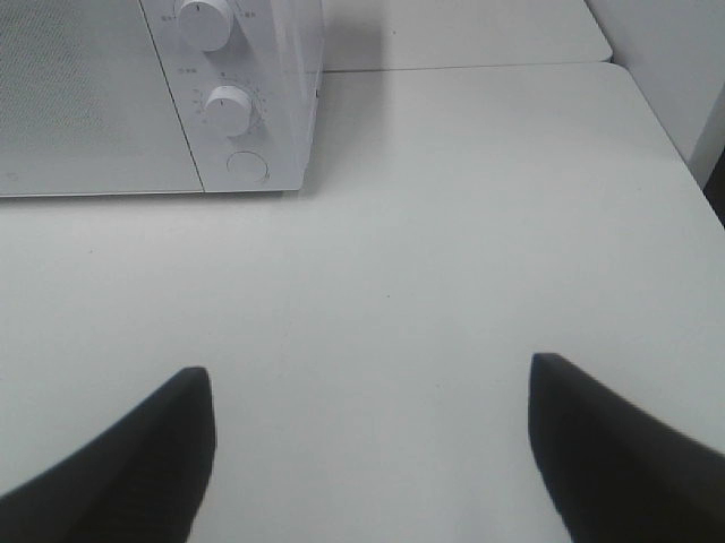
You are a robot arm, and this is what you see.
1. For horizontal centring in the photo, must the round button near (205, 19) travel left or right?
right
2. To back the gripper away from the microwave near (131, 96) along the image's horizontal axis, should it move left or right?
right
